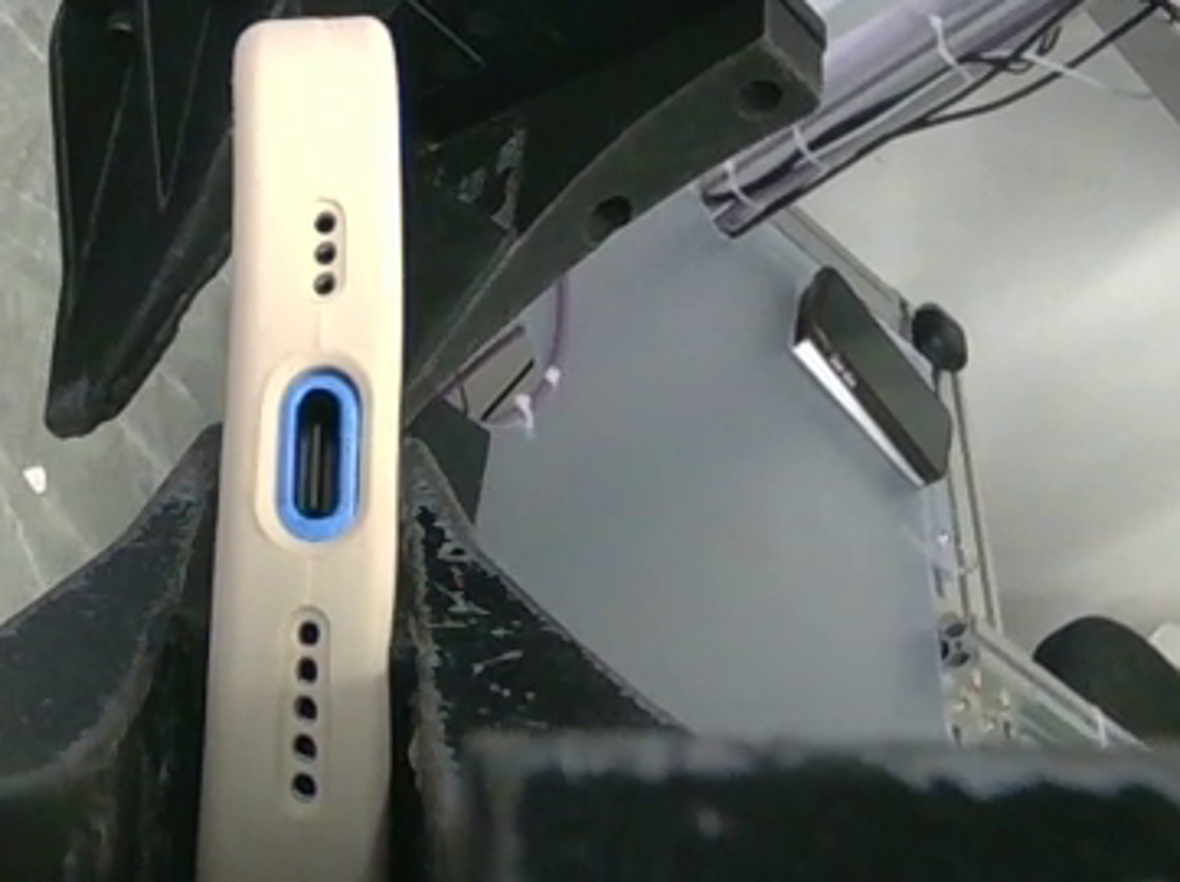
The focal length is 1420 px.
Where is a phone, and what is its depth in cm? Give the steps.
Position in the image: (312, 419)
Edges: (216, 536), (396, 542)
Size in the image = sqrt((396 - 216)^2 + (542 - 536)^2) = 180 px
True size ≈ 1.1 cm
Depth = focal length * true size / size in the image = 1420 * 1.1 / 180 = 8.7 cm
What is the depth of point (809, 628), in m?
0.798
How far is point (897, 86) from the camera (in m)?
0.875
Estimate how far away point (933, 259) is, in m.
1.198
